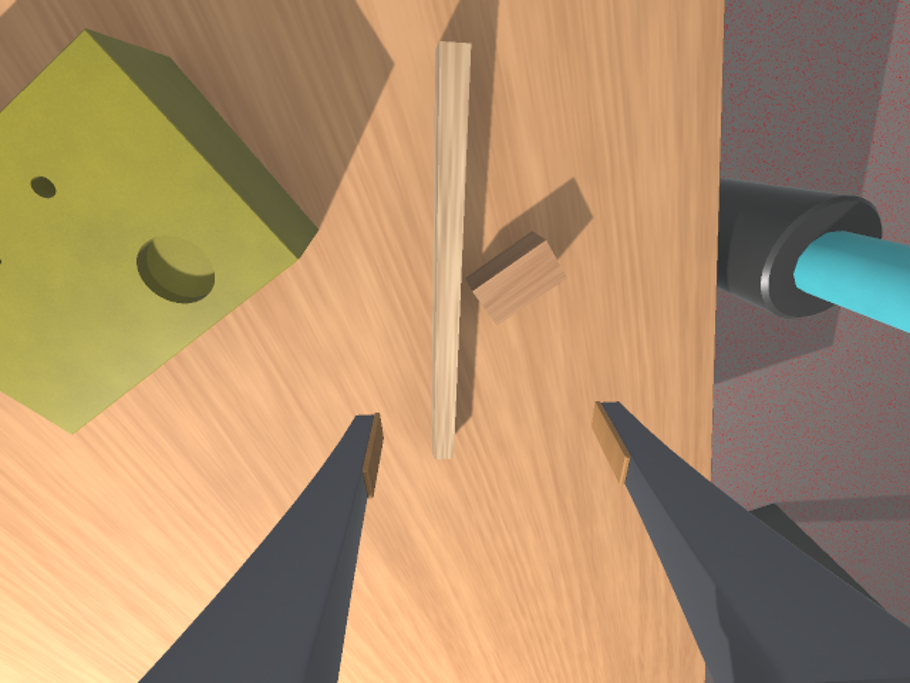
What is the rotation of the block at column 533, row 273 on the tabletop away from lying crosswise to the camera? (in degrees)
34 deg

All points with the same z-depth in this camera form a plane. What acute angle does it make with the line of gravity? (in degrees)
62 deg

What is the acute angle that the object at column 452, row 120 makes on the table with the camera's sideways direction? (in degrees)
88 deg

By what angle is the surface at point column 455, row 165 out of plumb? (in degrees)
90 deg

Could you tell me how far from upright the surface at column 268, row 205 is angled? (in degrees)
0 deg

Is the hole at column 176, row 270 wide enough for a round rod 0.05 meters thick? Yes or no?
No

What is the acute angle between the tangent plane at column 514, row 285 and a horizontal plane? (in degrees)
0 deg

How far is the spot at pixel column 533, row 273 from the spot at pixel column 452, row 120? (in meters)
0.10 meters

